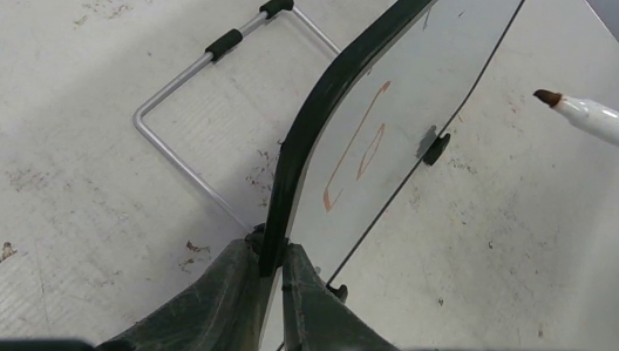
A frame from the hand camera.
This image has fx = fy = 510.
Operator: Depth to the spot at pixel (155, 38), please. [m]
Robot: Around 0.316m.
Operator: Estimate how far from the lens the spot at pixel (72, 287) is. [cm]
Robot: Somewhere near 24.6cm.
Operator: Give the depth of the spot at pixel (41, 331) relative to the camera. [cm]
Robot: Roughly 23.2cm from the viewpoint.
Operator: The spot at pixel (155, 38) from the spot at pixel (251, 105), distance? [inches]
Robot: About 2.9in apart.
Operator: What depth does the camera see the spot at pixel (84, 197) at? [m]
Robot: That's 0.263m.
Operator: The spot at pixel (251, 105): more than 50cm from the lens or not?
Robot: No
